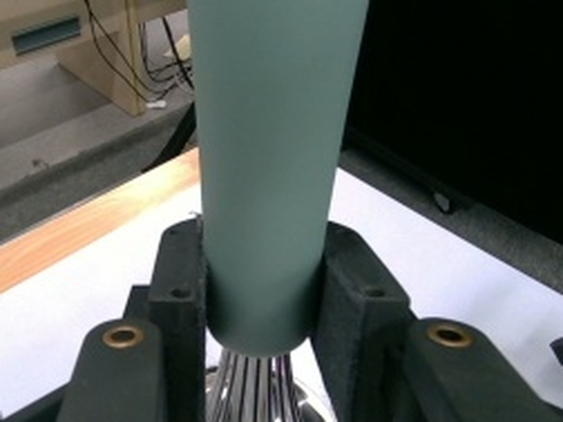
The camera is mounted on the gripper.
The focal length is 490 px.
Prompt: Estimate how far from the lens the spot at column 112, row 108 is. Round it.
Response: 177 centimetres.

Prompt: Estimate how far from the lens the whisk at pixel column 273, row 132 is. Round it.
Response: 7 centimetres.

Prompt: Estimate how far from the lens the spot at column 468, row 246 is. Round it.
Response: 51 centimetres.

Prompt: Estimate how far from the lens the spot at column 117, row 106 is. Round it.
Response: 178 centimetres.

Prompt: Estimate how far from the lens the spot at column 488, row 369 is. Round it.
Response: 7 centimetres.

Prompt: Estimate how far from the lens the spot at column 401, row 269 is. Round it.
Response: 48 centimetres.

